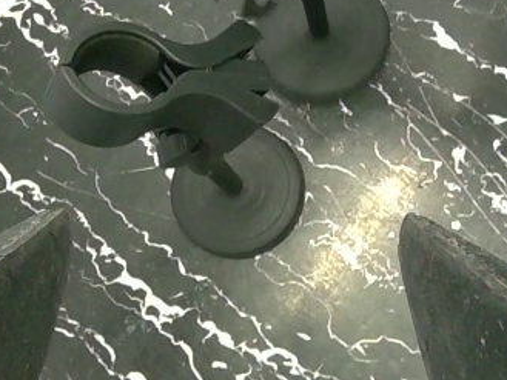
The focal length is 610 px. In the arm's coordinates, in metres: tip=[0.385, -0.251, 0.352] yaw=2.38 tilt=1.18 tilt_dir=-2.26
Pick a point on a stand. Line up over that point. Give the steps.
Stand: at (322, 48)
Going straight down, the gripper lands at: (313, 303)
Offset right in the image ≈ 0.016 m
Offset up in the image ≈ 0.208 m
Image right, in the arm's axes = (cos(yaw), sin(yaw)) = (cos(2.38), sin(2.38)) = (-0.724, 0.690)
Image up, in the arm's axes = (-sin(yaw), cos(yaw)) = (-0.690, -0.724)
Move = offset right · image right + offset up · image up = 0.016 · (-0.724, 0.690) + 0.208 · (-0.690, -0.724) = (-0.155, -0.140) m
Target = tip + move = (0.385, -0.251) + (-0.155, -0.140) = (0.230, -0.391) m
Length of the move = √((-0.155)² + (-0.140)²) = 0.209 m
Lined up to begin with (within 0.02 m)? 0.209 ≥ 0.02, so no
